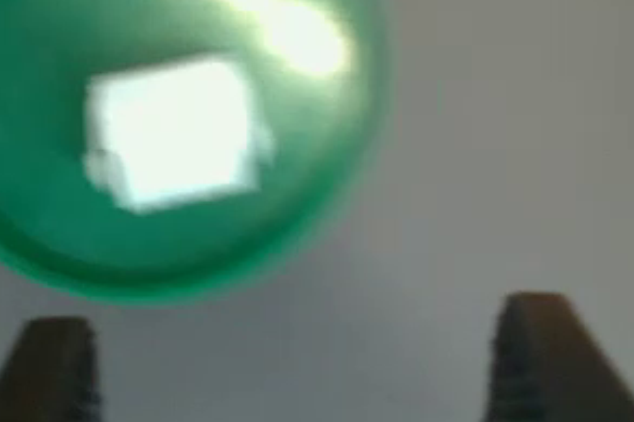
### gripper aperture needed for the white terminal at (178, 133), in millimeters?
~34 mm.

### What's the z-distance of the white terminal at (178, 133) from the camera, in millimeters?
~248 mm.

